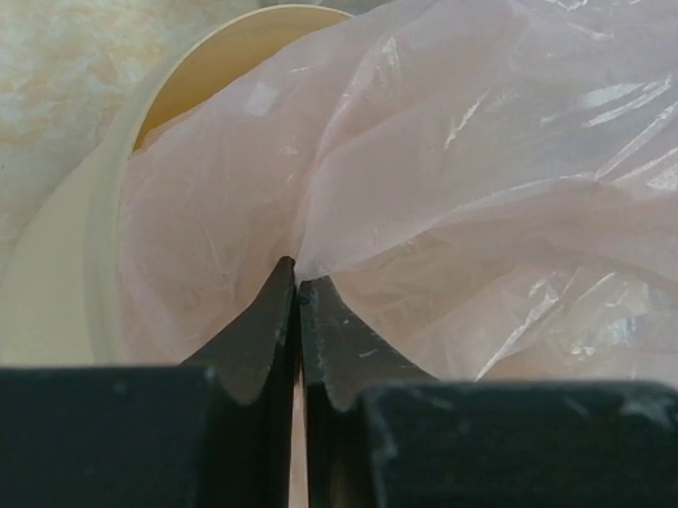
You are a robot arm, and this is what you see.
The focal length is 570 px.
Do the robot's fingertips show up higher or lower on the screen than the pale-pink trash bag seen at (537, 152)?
Lower.
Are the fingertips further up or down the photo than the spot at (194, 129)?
Down.
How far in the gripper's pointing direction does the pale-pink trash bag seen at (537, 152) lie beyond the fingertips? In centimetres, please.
4.4cm.
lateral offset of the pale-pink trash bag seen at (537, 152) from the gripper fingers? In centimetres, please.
7.5cm to the right.
